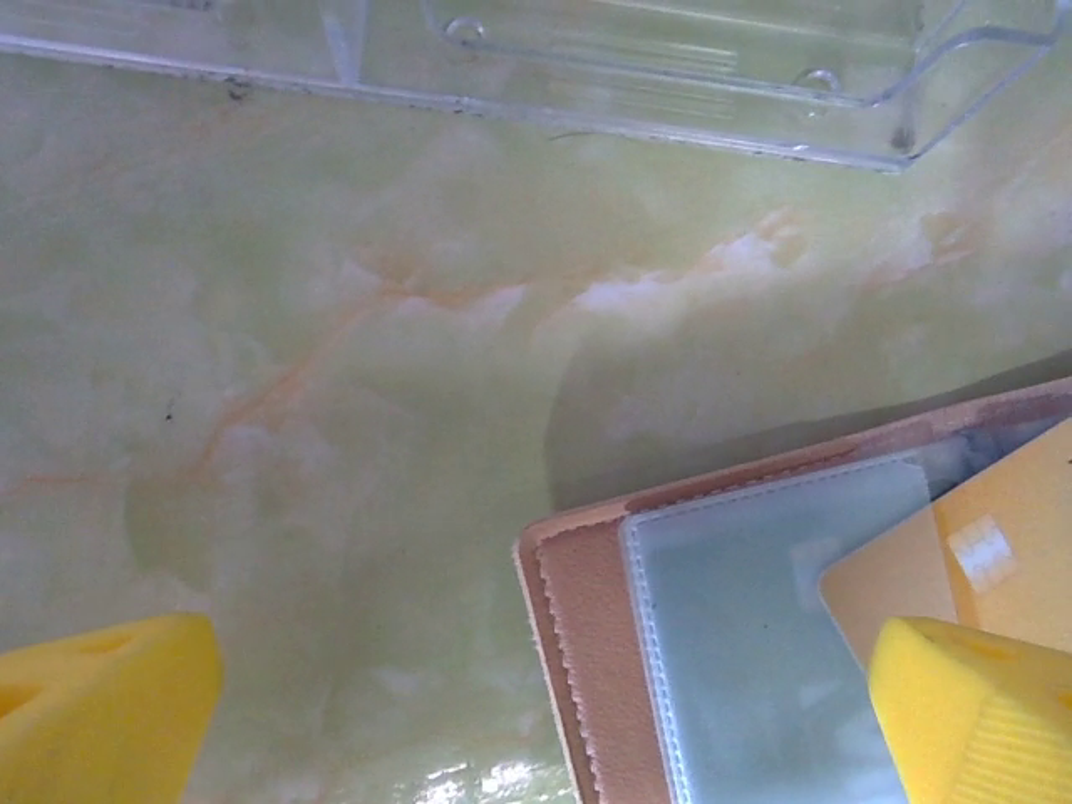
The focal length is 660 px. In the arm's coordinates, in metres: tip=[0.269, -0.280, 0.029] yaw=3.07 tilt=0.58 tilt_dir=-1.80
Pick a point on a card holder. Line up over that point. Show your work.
Card holder: pixel (580, 670)
Spot straight below the gripper: (535, 584)
Offset right in the picture ≈ 0.007 m
Offset up in the picture ≈ -0.015 m
Picture right, in the arm's axes = (cos(yaw), sin(yaw)) = (cos(3.07), sin(3.07)) = (-0.997, 0.072)
Picture up, in the arm's axes = (-sin(yaw), cos(yaw)) = (-0.072, -0.997)
Move = offset right × picture right + offset up × picture up = 0.007 × (-0.997, 0.072) + (-0.015) × (-0.072, -0.997) = (-0.006, 0.015) m
New position = tip + move = (0.269, -0.280) + (-0.006, 0.015) = (0.263, -0.265) m
Length of the move = √((-0.006)² + 0.015²) = 0.016 m
Already lined up (within 0.02 m)? 0.016 < 0.02, so yes
